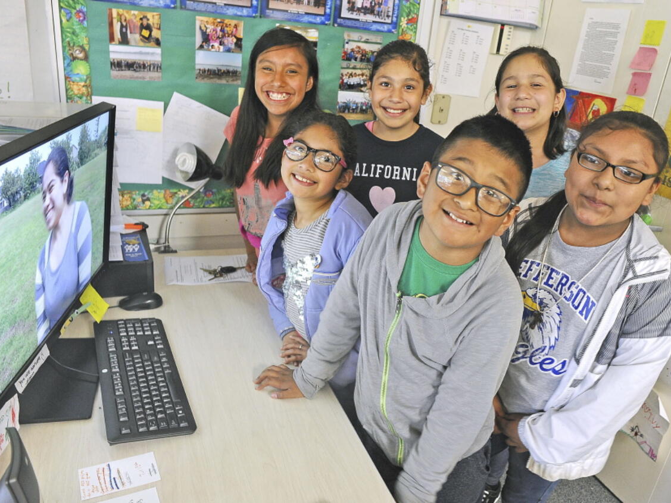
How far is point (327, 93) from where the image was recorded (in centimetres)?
202

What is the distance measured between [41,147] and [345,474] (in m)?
0.77

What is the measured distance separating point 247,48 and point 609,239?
4.32ft

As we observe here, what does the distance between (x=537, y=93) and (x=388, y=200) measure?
21.4 inches

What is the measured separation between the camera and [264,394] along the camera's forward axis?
116cm

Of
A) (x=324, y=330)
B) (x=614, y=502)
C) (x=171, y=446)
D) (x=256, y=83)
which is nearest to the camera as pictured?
(x=171, y=446)

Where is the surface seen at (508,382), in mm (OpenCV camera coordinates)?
(424, 322, 1297)

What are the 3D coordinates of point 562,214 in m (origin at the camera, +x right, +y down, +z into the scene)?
(0.53, -0.09, 1.24)

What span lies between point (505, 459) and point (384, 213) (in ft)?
2.53

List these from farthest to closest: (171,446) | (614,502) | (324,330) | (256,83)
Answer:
(614,502)
(256,83)
(324,330)
(171,446)

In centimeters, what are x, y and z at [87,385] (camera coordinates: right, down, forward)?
(-52, 28, 111)

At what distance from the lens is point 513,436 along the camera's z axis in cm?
130

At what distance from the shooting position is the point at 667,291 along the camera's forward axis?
3.62 feet

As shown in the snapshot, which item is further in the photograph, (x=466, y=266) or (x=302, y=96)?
(x=302, y=96)

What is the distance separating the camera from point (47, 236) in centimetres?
94

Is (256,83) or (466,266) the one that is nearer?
(466,266)

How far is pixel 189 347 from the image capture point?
4.25 ft

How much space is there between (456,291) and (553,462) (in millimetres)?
579

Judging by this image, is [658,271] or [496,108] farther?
[496,108]

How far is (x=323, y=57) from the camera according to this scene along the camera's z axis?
1963 millimetres

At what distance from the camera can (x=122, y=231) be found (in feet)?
5.39

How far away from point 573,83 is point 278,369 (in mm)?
1737

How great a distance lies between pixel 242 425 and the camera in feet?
3.46
